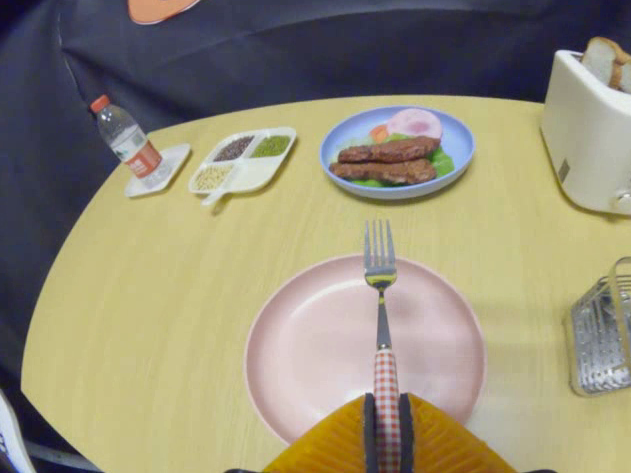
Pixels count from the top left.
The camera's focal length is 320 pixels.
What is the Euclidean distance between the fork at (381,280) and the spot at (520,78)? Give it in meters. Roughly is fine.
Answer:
0.64
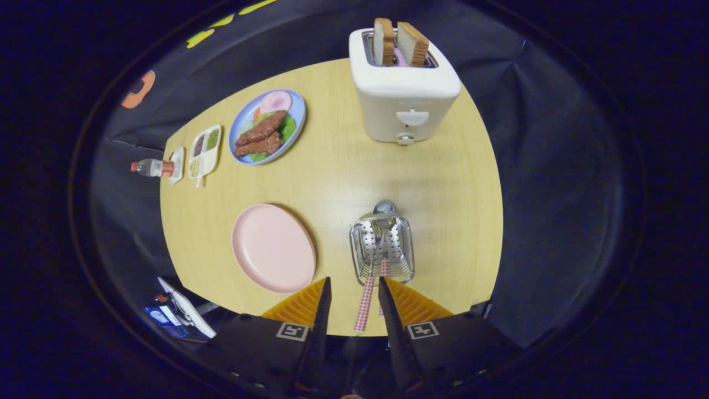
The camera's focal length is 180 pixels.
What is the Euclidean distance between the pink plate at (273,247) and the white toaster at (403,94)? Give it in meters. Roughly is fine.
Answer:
0.37
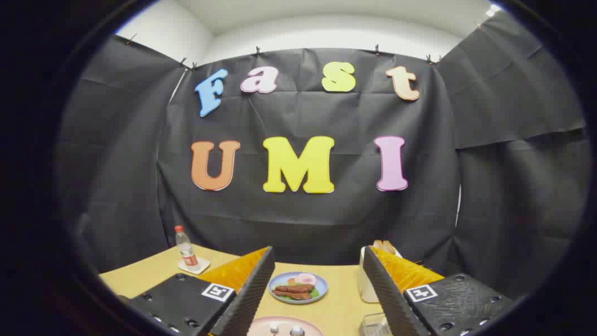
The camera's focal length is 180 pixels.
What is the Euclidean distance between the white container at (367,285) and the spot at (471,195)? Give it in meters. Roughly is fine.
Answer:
0.72
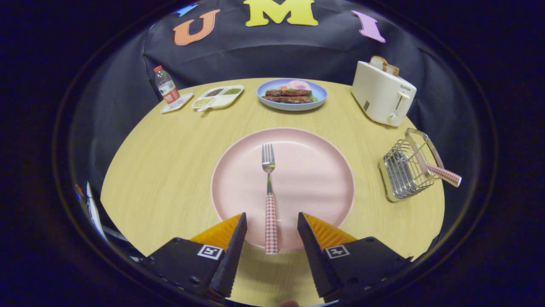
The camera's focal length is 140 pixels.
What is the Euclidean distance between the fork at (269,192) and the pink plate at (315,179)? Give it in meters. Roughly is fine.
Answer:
0.07
